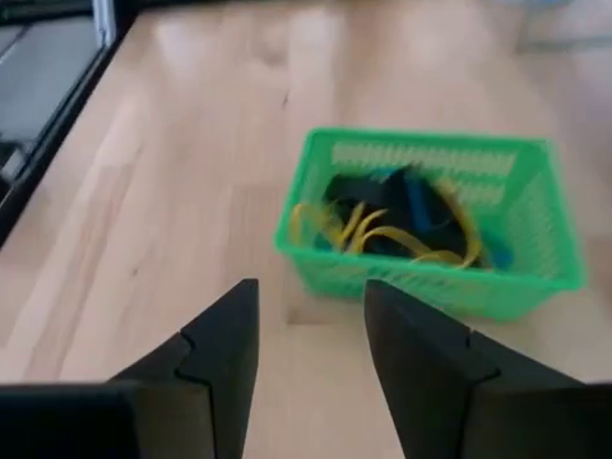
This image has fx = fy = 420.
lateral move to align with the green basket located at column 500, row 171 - 0.13 meters to the right
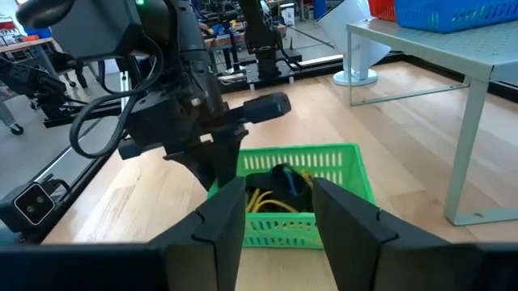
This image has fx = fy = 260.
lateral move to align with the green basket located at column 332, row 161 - 0.08 meters to the right
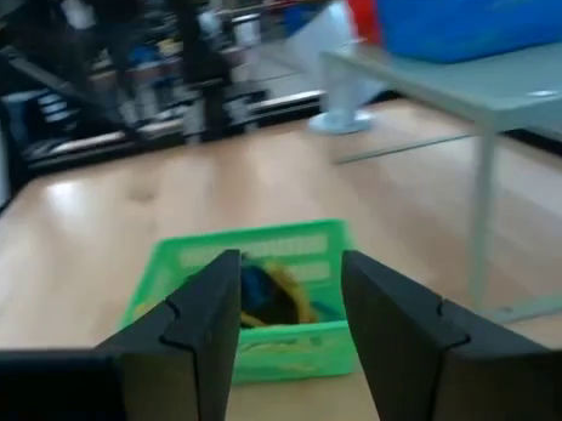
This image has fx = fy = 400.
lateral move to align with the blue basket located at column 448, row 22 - 0.12 meters to the right
